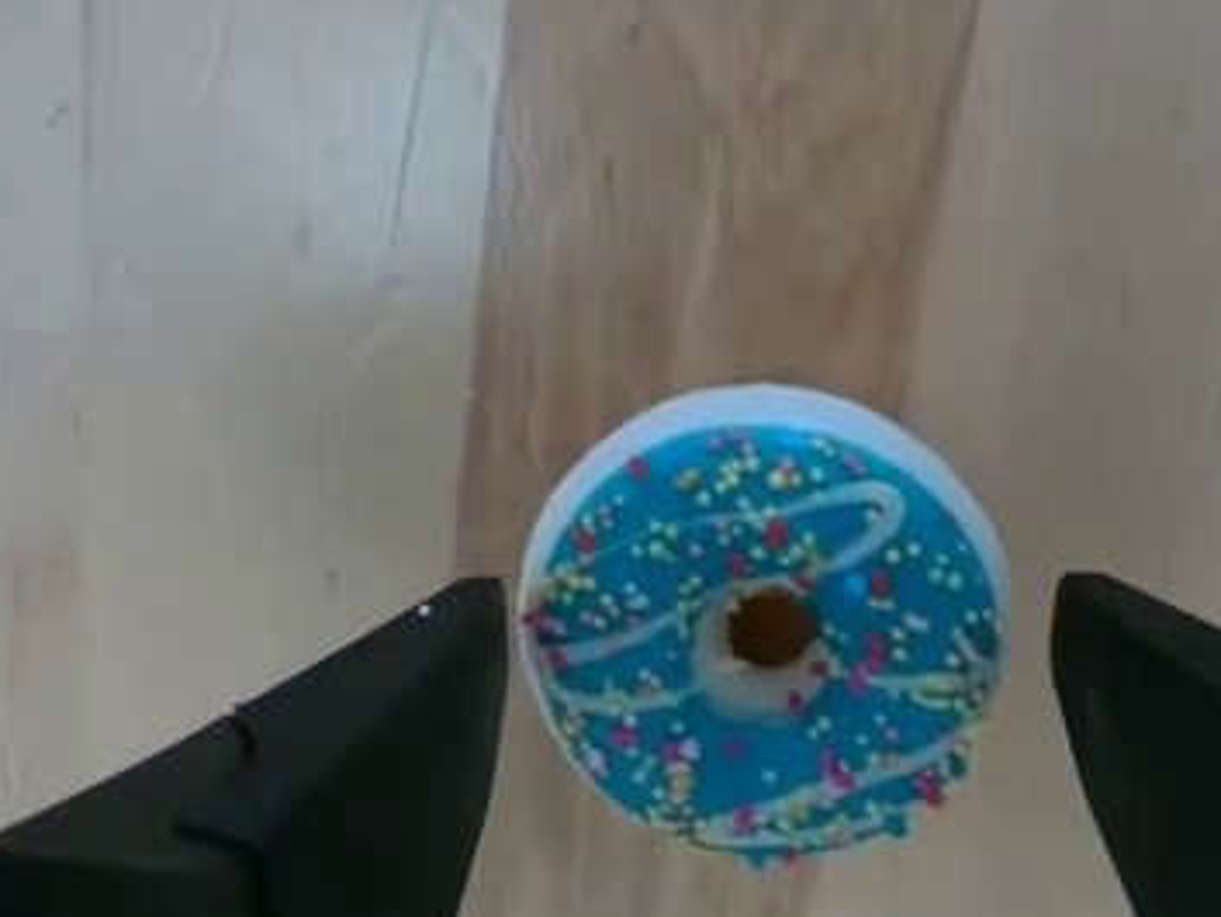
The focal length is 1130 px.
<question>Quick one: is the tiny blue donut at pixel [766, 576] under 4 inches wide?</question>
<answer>yes</answer>
